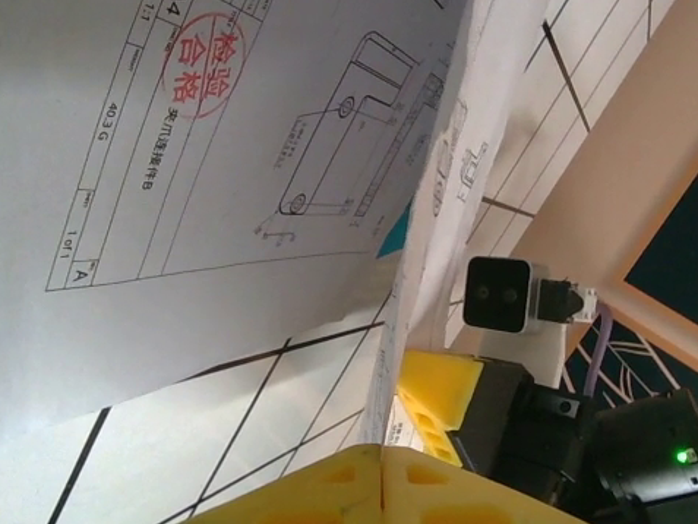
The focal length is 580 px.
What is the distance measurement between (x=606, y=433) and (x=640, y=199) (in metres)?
0.380

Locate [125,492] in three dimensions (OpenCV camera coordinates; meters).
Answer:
(-0.090, 0.093, 0.234)

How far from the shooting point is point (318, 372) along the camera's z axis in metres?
0.338

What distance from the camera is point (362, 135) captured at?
21.4 centimetres

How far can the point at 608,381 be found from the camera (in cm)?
64.5

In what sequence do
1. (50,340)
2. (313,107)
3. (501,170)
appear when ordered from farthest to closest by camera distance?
(501,170) → (313,107) → (50,340)

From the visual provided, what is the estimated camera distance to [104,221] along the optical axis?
5.45 inches

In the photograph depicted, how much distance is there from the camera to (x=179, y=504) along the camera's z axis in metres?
0.286

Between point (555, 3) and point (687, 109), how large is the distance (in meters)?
0.391

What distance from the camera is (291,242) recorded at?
221 mm

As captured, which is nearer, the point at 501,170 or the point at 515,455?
the point at 515,455

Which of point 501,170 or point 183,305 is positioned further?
point 501,170

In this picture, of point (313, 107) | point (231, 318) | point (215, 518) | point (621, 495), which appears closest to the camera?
point (215, 518)

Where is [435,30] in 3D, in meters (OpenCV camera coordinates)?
(0.032, -0.086, 0.213)

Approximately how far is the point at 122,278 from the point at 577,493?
294 mm

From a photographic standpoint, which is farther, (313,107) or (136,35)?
(313,107)

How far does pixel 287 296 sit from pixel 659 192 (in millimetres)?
523

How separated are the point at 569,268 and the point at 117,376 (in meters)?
0.577

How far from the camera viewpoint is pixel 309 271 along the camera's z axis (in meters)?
0.248

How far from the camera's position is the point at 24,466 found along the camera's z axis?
6.80 inches

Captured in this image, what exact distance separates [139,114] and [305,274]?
12.8cm

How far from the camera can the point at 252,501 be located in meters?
0.072

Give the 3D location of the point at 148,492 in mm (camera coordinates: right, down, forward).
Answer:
(-87, 100, 251)
